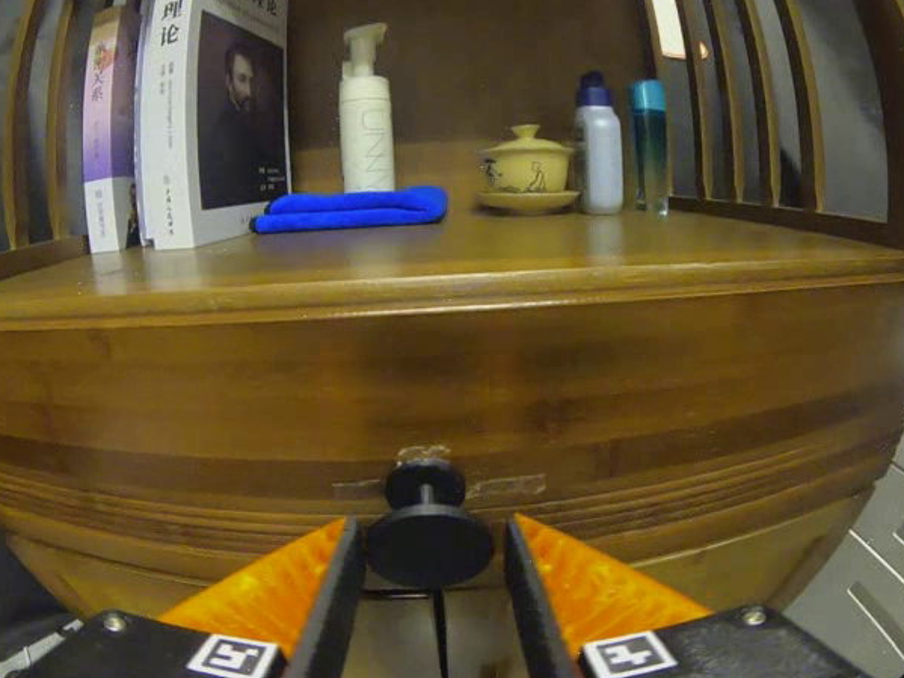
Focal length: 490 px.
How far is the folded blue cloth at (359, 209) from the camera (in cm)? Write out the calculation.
Physical size ≈ 14.1 cm
Opposite edges: (258, 216), (447, 203)
Size in pixels = √((447 - 258)² + (216 - 203)²) = 189 px
Distance = focal length × physical size / size in pixels = 490 × 14.1 / 189 = 36.6 cm
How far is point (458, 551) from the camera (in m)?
0.13
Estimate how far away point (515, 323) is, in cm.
15.6
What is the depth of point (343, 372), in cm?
15.7
